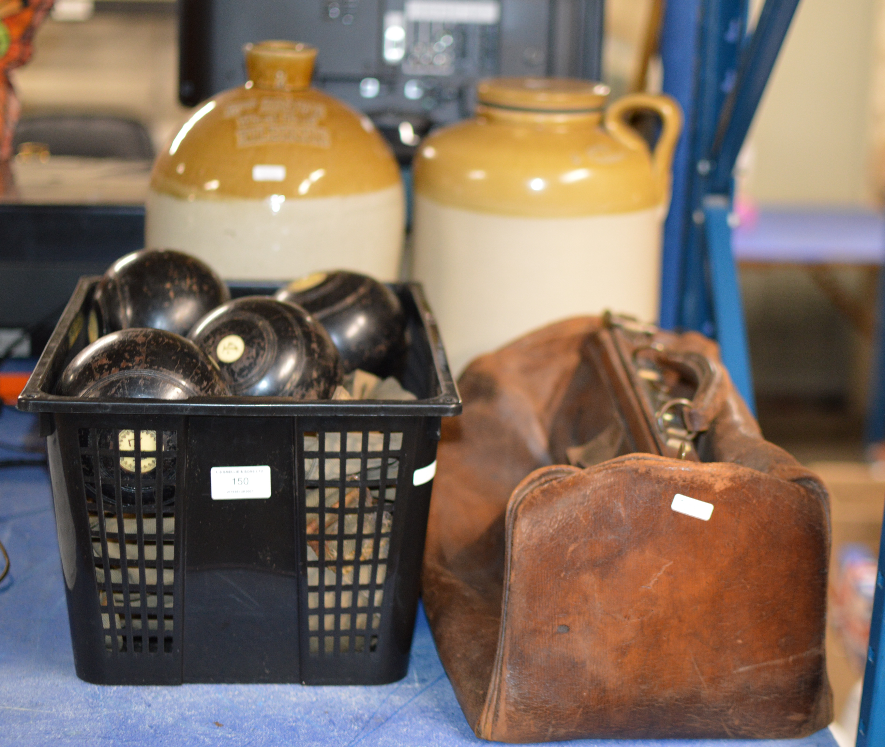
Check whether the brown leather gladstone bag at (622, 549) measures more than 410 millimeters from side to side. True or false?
false

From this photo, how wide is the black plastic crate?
295 millimeters

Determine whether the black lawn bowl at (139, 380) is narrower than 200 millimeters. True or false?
true

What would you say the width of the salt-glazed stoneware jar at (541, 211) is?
283 millimeters

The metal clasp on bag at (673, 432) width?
29 millimeters

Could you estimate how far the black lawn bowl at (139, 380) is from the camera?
1044 millimeters

